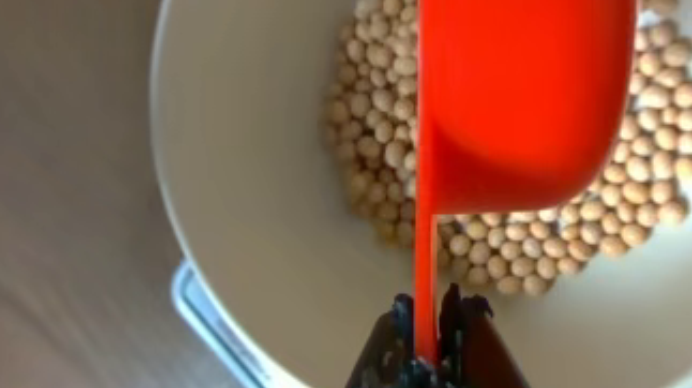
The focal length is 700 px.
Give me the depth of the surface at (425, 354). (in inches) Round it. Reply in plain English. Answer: The range from the camera to the surface at (425, 354) is 3 inches.
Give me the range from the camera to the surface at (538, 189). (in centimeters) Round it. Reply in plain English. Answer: The distance between the lens and the surface at (538, 189) is 10 centimeters.
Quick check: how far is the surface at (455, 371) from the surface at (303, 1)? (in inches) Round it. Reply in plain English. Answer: The direct distance between the surface at (455, 371) and the surface at (303, 1) works out to 6 inches.
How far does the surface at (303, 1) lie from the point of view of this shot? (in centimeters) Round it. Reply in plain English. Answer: The surface at (303, 1) has a depth from the camera of 22 centimeters.
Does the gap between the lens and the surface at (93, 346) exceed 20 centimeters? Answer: Yep
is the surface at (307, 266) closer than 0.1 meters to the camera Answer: Nope
